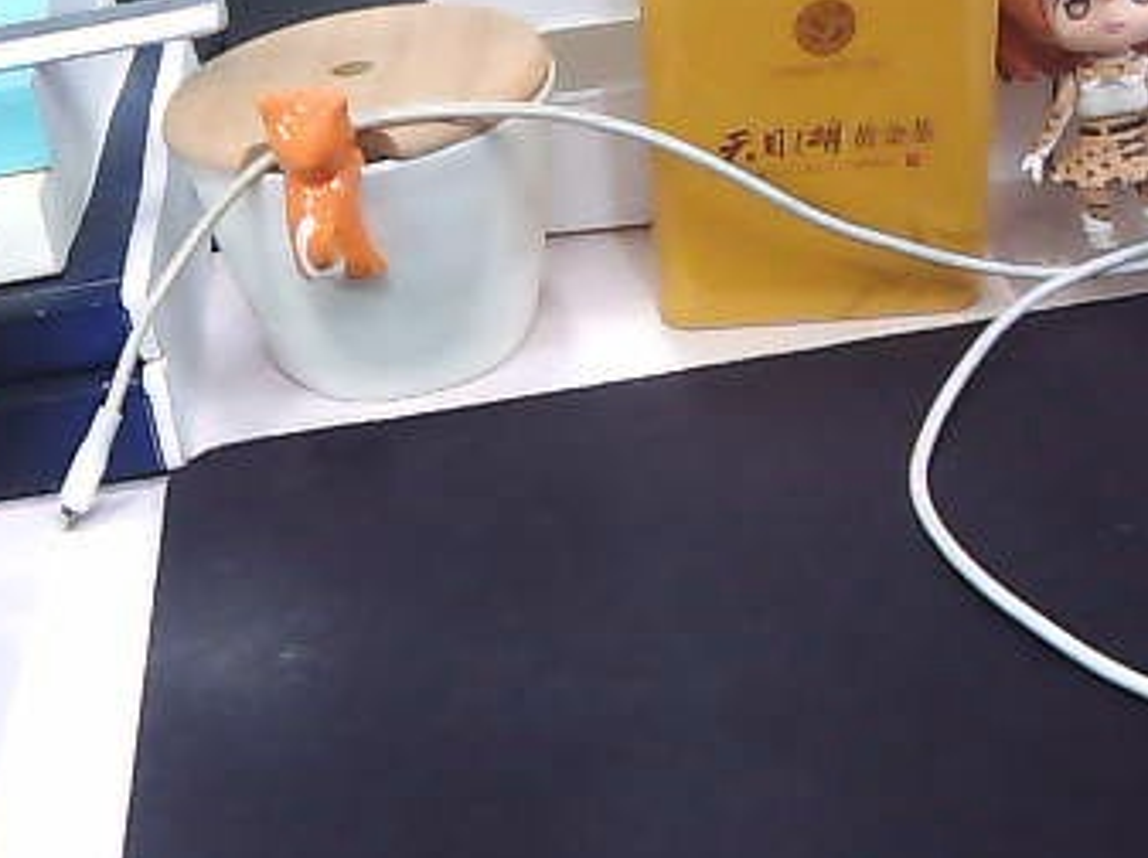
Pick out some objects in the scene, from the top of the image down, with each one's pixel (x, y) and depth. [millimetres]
- round wooden lid: [420, 52]; 417 mm
- orange cat figurine: [308, 127]; 357 mm
- white cup: [458, 229]; 393 mm

